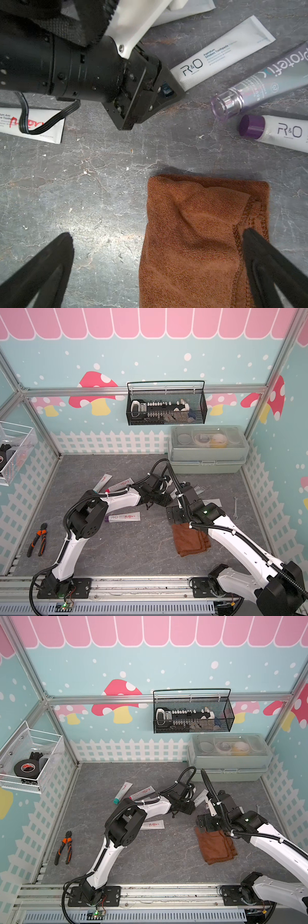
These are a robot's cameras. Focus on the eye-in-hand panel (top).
Operator: can u tell if the folded brown terry cloth near x=201, y=226 is left or right of gripper
1: left
2: right
Robot: 2
Operator: Still short of the folded brown terry cloth near x=201, y=226 after the jaws advance 0.045 m straight ahead?
1: Yes
2: No
Robot: 1
